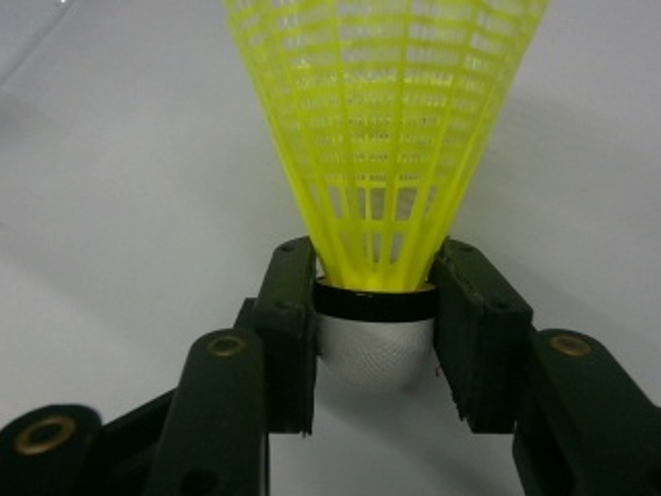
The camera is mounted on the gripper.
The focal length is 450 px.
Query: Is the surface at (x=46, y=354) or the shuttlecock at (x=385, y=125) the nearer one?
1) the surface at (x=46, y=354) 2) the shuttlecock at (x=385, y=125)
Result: 2)
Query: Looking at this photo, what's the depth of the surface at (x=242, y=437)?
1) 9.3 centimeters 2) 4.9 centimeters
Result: 2)
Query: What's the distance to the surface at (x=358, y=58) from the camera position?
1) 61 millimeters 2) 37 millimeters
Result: 1)
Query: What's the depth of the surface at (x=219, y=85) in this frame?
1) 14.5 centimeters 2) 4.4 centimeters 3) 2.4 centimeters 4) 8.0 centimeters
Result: 1)
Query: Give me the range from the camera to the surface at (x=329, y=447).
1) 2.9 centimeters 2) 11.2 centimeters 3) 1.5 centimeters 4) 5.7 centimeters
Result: 2)
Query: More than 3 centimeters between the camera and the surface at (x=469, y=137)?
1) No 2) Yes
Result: 2)
